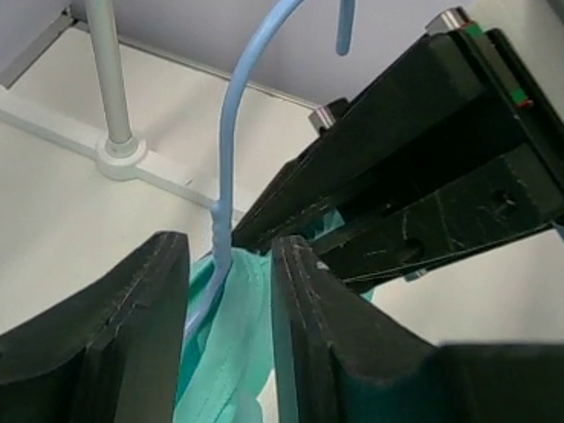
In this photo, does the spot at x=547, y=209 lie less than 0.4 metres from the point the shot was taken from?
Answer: Yes
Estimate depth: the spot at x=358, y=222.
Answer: 20 centimetres
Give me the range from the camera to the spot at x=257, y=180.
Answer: 69 centimetres
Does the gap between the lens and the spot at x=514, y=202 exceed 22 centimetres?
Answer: No
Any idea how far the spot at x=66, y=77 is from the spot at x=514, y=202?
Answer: 70 centimetres
